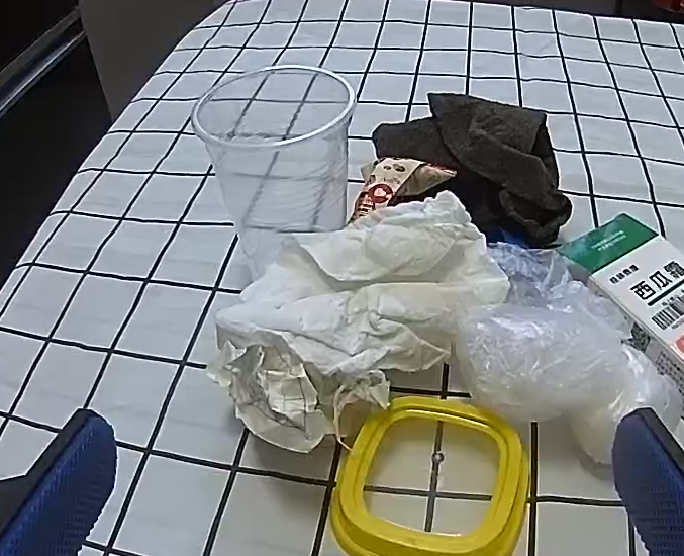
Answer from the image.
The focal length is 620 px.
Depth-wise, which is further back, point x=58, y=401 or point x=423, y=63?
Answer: Comparing point x=423, y=63 and point x=58, y=401, the more distant object is point x=423, y=63.
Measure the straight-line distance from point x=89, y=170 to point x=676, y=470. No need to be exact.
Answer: Point x=676, y=470 lies at a distance from point x=89, y=170 of about 40 cm.
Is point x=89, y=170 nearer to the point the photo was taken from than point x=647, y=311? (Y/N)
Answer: N
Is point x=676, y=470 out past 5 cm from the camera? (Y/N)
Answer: Y
